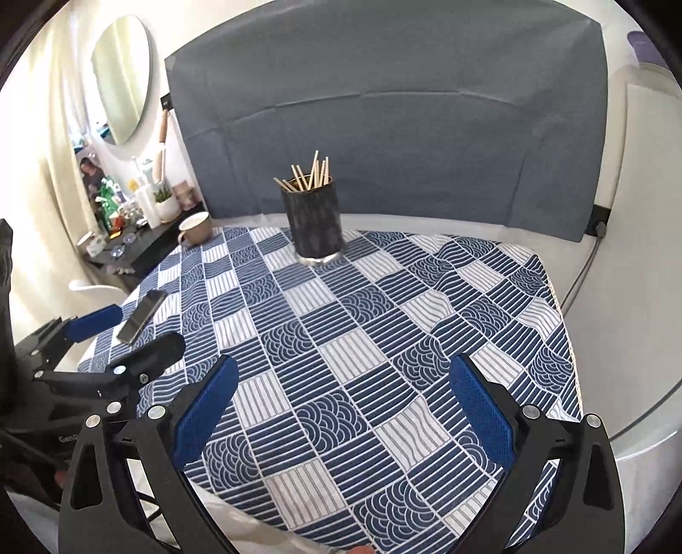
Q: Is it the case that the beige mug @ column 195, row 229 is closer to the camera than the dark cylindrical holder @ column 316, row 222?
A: No
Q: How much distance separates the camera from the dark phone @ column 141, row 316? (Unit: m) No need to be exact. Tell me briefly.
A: The dark phone @ column 141, row 316 sits 0.47 metres from the camera.
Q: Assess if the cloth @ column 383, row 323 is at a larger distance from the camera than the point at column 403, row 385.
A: Yes
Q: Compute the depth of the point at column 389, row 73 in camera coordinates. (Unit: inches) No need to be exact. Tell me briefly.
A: The distance between the lens and the point at column 389, row 73 is 16 inches.
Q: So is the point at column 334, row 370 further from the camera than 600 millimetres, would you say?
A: No
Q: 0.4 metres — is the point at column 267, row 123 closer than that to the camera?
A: No
